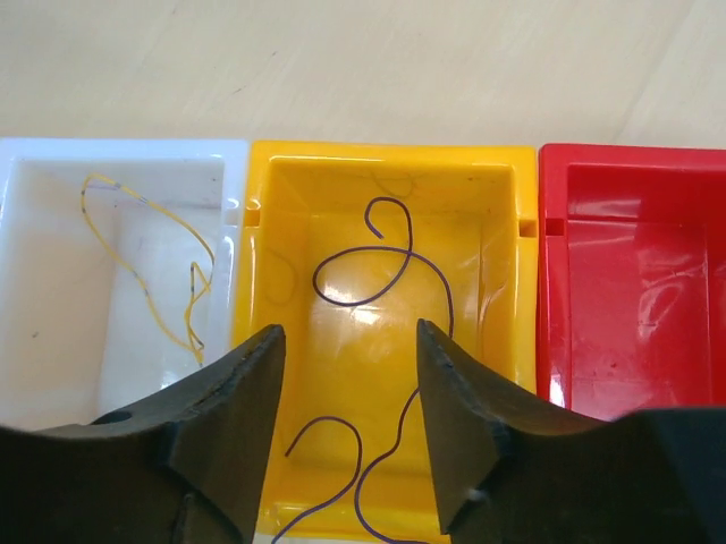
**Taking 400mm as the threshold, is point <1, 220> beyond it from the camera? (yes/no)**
no

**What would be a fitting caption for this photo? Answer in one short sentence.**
A gripper reaches over a row of colourful bins, two of which hold cords.

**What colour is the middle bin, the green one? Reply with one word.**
Yellow

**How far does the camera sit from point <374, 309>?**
~253mm

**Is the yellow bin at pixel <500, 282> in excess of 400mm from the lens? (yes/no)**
no

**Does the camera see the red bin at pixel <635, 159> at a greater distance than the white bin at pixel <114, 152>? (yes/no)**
no

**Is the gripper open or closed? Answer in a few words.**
The gripper is open.

